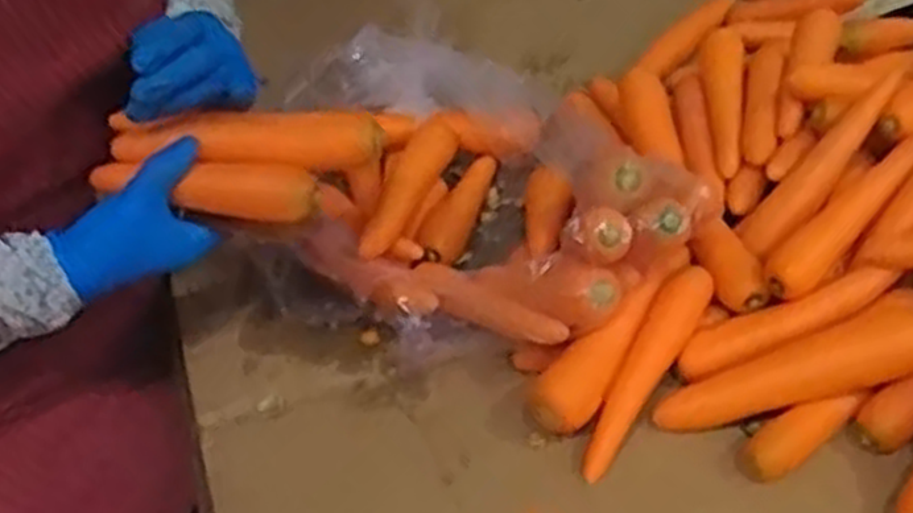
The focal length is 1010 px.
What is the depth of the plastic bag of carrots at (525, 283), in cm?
80.7
